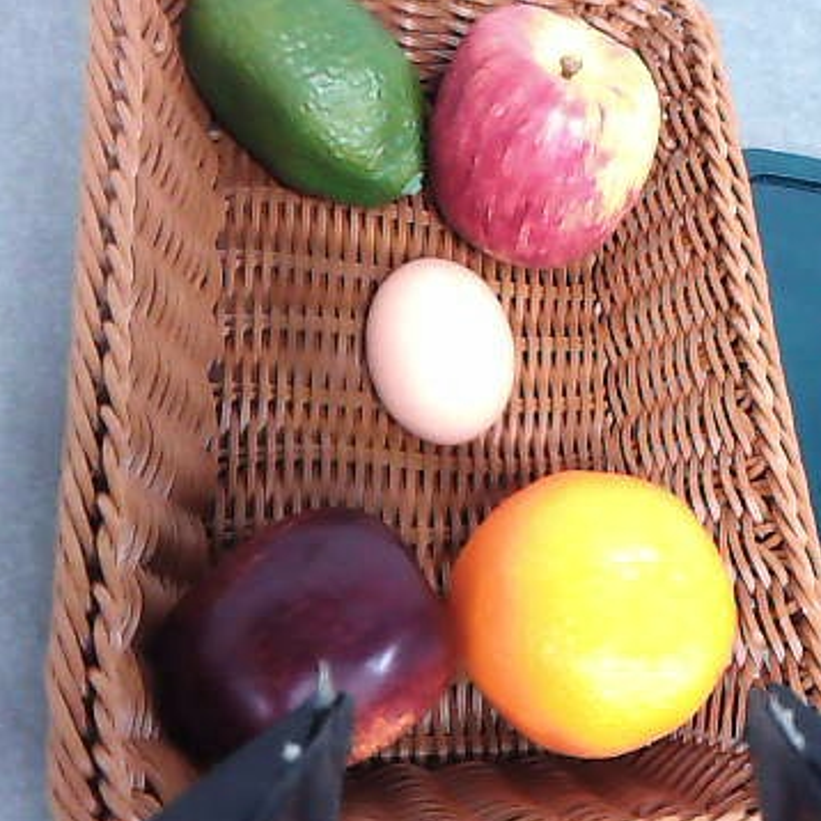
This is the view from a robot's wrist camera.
> If you number the objects in this photo along a horizontal line so that the orange at pixel x=592, y=590 gets a smaller number than the green fruit at pixel x=296, y=69, do you start counting from the right or left? Return JSON.
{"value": "right"}
> From the camera's view, does putting your hand on the right side of the orange at pixel x=592, y=590 and pushing move the orange at pixel x=592, y=590 toward the dark red apple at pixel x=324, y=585? Return JSON.
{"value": "yes"}
